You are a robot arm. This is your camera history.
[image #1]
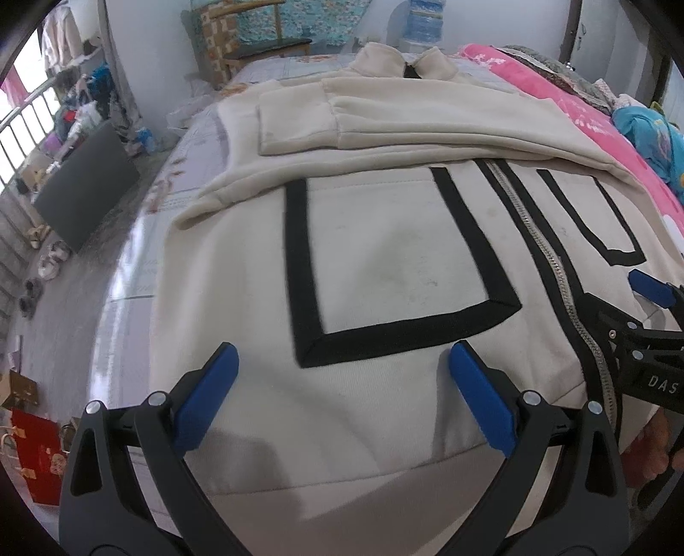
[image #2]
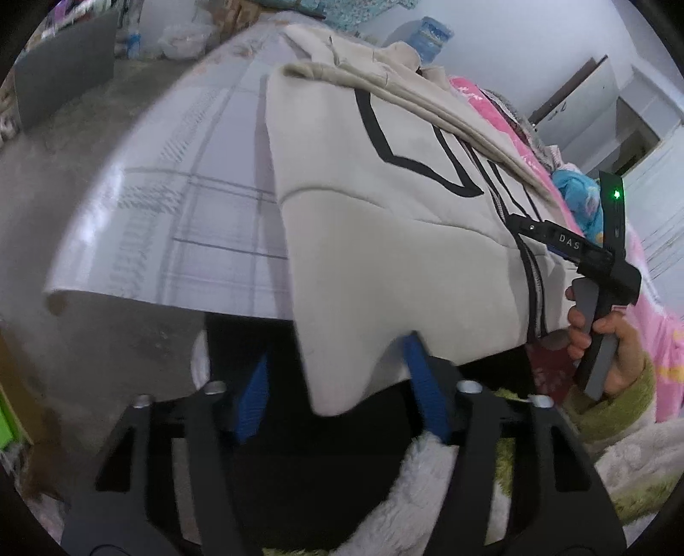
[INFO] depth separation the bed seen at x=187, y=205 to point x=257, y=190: 2 cm
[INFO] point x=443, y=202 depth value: 18 cm
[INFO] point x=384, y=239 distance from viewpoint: 13 cm
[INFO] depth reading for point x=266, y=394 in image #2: 9 cm
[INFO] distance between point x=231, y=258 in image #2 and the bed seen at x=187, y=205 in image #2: 3 cm
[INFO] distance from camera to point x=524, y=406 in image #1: 6 cm
